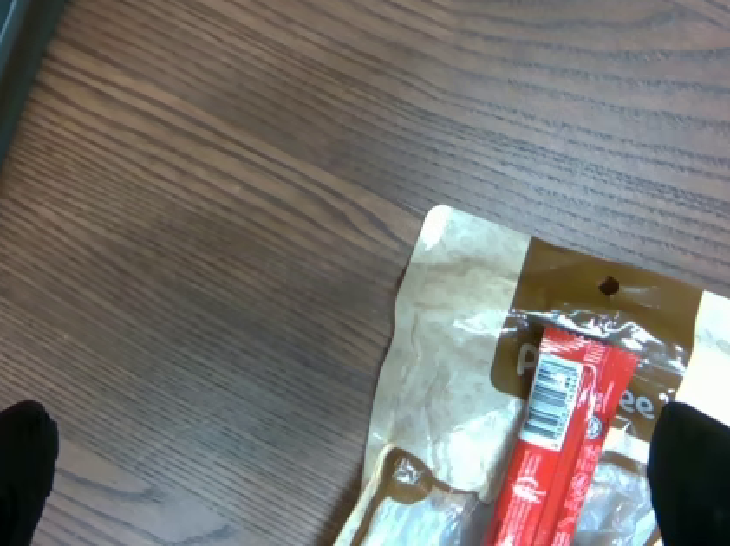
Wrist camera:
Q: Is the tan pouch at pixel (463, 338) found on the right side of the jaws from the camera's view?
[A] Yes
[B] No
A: [A] Yes
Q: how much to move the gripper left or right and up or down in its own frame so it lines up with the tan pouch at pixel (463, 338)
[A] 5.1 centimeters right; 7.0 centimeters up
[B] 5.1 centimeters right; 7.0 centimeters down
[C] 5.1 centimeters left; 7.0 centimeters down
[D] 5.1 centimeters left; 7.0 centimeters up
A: [B] 5.1 centimeters right; 7.0 centimeters down
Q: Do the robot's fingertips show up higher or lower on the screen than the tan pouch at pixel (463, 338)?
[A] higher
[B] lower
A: [B] lower
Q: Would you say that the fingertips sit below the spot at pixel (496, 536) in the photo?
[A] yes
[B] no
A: [B] no
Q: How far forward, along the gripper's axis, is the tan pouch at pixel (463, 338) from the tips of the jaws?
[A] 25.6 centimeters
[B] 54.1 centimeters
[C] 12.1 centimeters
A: [C] 12.1 centimeters
